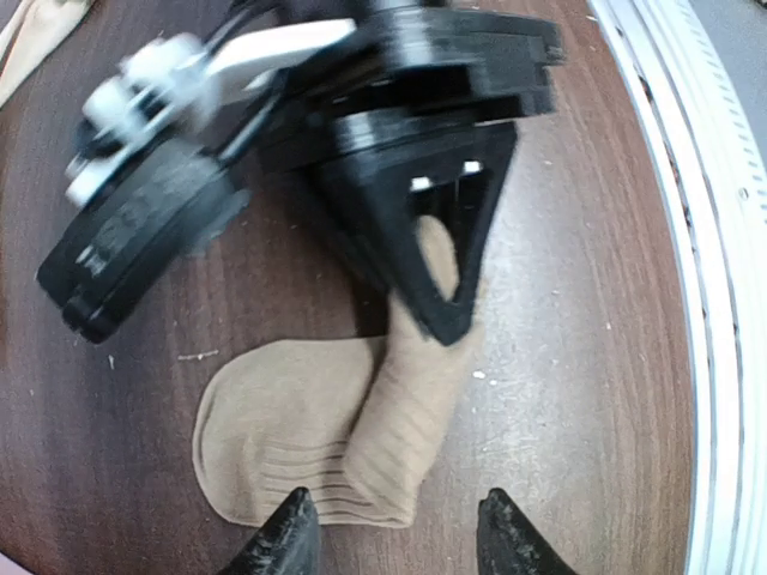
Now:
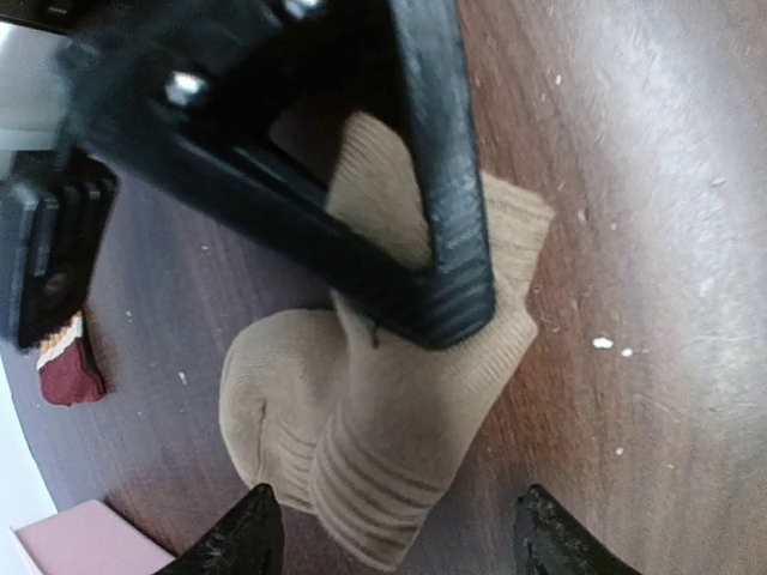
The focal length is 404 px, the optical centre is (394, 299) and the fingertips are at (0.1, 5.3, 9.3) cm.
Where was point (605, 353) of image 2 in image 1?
[479, 381]
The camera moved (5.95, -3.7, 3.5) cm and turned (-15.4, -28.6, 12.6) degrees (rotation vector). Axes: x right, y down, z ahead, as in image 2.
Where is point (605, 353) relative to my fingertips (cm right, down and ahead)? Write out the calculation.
Match in image 1: (479, 381)
Lens distortion: too large to triangulate
Depth ≈ 9.4 cm
Right of the camera ≈ 5.4 cm
Down from the camera ≈ 1.4 cm
From the fingertips = (right, down, depth) − fingertips = (5.4, 1.4, 9.4) − (0.1, 5.3, 9.3) = (5.3, -3.9, 0.1) cm
Between the fingers? no
